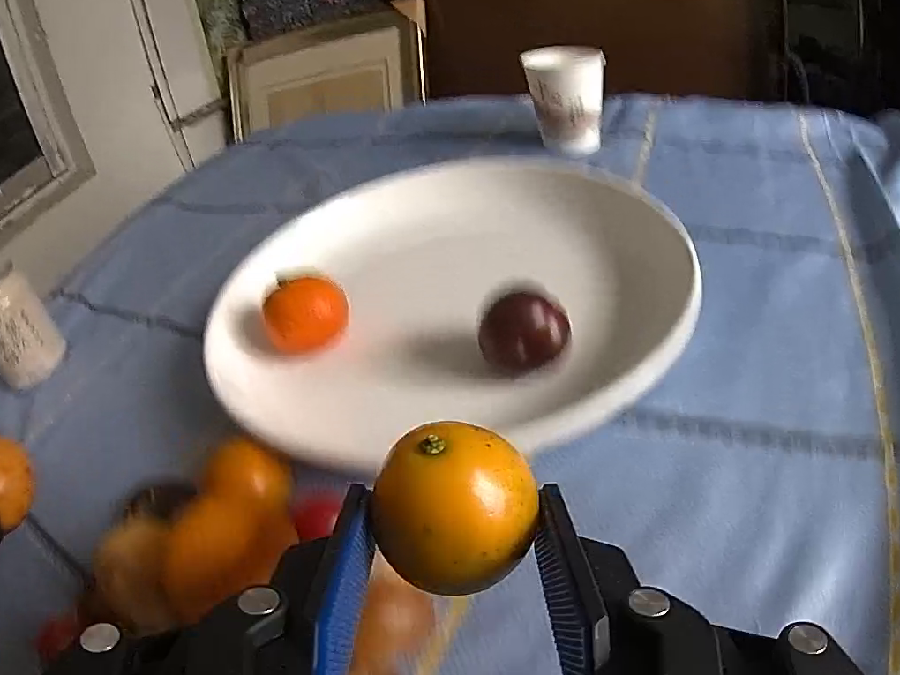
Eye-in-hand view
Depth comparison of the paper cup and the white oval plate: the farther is the paper cup.
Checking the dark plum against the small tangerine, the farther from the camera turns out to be the small tangerine.
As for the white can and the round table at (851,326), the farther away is the white can.
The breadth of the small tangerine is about 4.4 cm.
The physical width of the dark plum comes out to 3.9 cm.
